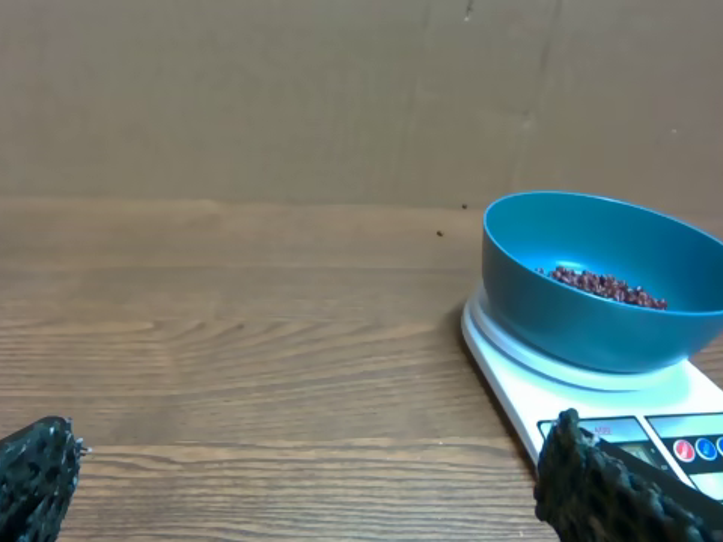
From the fingertips, how far forward (along the gripper axis) is the blue bowl at pixel (580,232) in cm? Tell me briefly. -> 30.7 cm along the approach axis.
From the fingertips, how far forward (along the gripper axis) is the white scale at pixel (661,413) in cm? Tell me briefly. -> 16.6 cm along the approach axis.
Is the blue bowl at pixel (580,232) left or right of the gripper, and by how much in cm? Tell me briefly. -> My estimate is 21.9 cm right.
What's the horizontal offset of the white scale at pixel (661,413) from the tool tip in this view in cm? Tell me briefly. -> Roughly 21.9 cm right.
